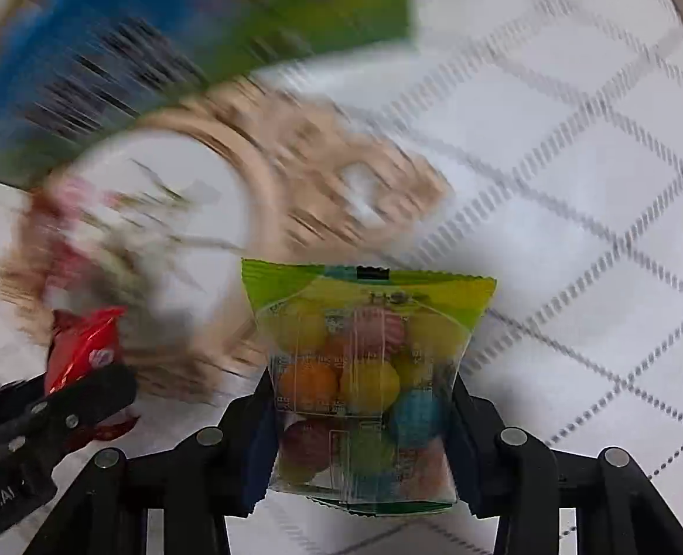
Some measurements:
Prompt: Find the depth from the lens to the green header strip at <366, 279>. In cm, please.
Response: 9.7 centimeters

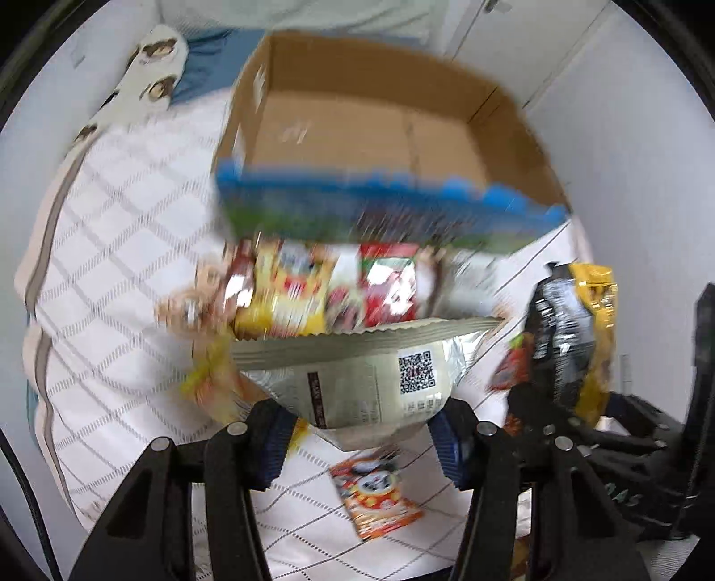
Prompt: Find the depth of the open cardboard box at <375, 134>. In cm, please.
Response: 29.4 centimeters

